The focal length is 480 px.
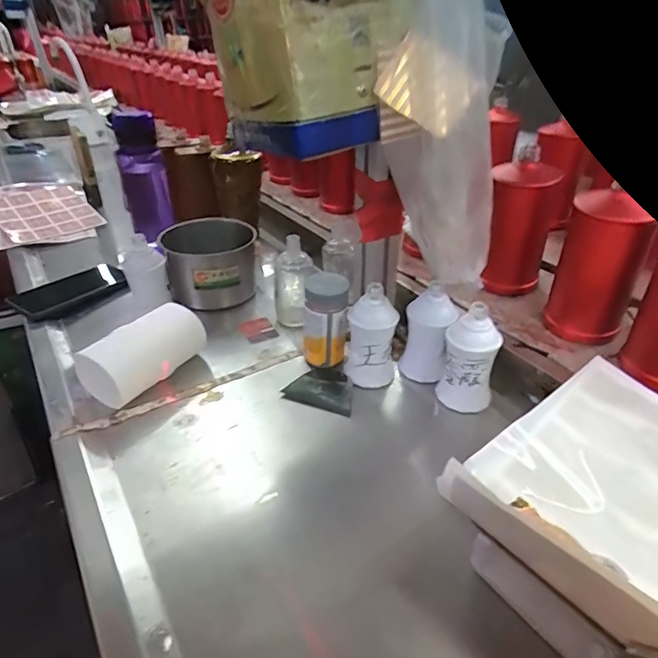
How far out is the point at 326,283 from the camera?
0.543 meters

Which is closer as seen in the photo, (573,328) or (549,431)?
(549,431)

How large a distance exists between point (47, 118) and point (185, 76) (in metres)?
0.612

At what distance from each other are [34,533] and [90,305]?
25.68 inches

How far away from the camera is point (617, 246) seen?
521 millimetres

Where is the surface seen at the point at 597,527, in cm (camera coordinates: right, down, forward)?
(20.0, 14.7, 35.4)

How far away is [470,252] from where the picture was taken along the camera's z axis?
1.459 ft

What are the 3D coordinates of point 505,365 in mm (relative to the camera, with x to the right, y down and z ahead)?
(206, 42, 556)

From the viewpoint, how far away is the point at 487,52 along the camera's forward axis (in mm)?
395

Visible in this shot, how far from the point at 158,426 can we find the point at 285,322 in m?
0.236

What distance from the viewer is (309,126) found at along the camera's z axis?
0.385m

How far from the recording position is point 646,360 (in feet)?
1.702

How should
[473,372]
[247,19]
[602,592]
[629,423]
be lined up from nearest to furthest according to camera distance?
[602,592] < [247,19] < [629,423] < [473,372]

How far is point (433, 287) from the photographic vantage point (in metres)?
0.530

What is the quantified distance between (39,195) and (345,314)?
796mm

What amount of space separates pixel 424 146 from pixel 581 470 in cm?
30.6

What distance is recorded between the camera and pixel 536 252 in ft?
2.171

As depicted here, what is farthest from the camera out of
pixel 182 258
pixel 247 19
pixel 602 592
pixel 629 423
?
pixel 182 258

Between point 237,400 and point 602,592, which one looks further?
point 237,400

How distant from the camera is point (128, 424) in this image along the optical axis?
1.679 feet

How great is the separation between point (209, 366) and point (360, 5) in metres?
0.403

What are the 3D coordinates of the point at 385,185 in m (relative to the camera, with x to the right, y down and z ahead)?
(0.062, -0.157, 0.522)
